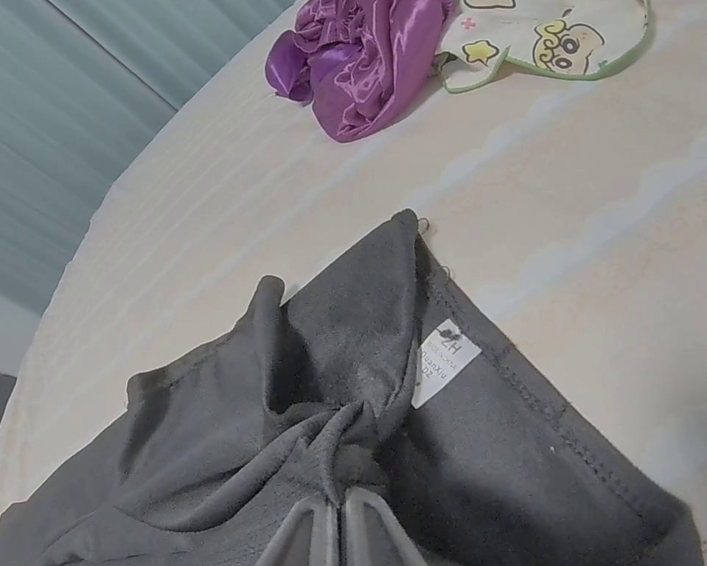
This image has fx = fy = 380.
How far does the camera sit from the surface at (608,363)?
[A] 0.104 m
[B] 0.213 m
[A]

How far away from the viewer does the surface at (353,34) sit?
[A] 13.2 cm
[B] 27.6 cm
[B]

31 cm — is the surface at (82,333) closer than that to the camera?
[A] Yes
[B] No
[B]

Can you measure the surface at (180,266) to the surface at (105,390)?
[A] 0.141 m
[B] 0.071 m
[A]

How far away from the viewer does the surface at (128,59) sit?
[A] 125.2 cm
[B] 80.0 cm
[A]

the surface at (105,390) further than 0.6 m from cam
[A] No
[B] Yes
[A]

